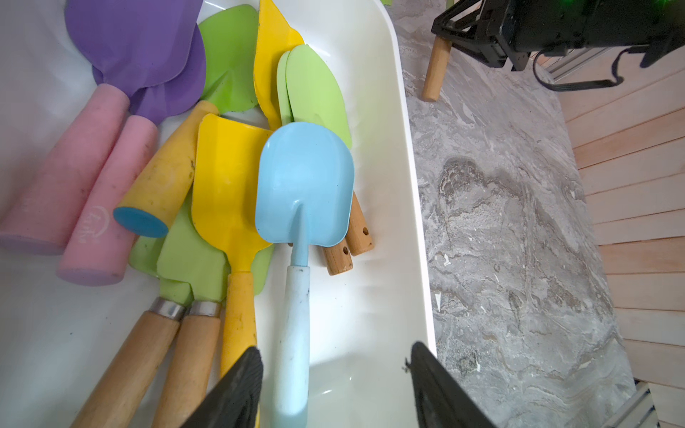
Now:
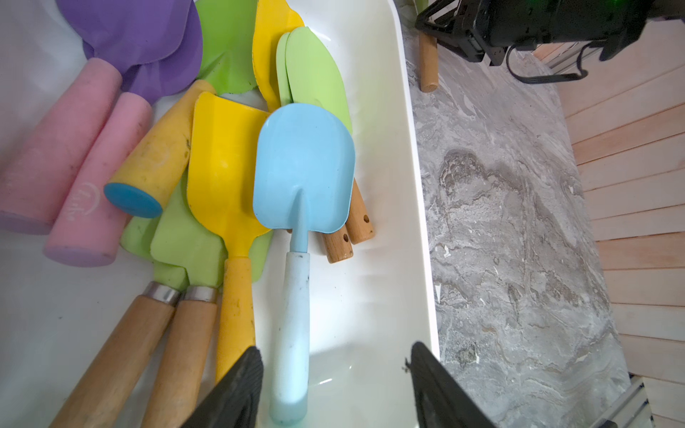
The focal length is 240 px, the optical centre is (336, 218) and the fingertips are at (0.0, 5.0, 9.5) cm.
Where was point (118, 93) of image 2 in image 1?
[126, 117]
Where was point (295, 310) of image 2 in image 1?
[295, 323]
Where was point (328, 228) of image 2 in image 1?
[328, 242]
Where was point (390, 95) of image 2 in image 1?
[387, 108]
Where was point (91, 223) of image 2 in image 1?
[101, 244]
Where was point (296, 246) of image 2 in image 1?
[297, 260]
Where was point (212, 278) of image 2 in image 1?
[215, 293]
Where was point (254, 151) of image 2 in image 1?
[256, 168]
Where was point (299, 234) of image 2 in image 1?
[300, 248]
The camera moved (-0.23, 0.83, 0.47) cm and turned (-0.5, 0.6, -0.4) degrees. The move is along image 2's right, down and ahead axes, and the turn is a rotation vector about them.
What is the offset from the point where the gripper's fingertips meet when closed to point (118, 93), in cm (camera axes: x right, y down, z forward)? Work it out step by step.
In image 1: (126, 117)
Lens distortion: small, but non-square pixels can throw off triangulation
Depth ~ 15.5 cm
Right of the camera ~ -14.1 cm
Down from the camera ~ -7.6 cm
Offset = (right, down, depth) - fingertips = (-14.1, -7.6, 15.5) - (0.0, 5.0, 9.5) = (-14.1, -12.6, 6.0) cm
If I closed now, would that point be between the fingertips? no
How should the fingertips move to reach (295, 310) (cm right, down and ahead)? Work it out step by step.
In image 1: (295, 323)
Lens distortion: small, but non-square pixels can throw off triangulation
Depth ~ 15.2 cm
Right of the camera ~ -2.6 cm
Down from the camera ~ 5.5 cm
Offset = (right, down, depth) - fingertips = (-2.6, 5.5, 15.2) - (0.0, 5.0, 9.5) = (-2.6, 0.5, 5.7) cm
If I closed now, would that point be between the fingertips? no
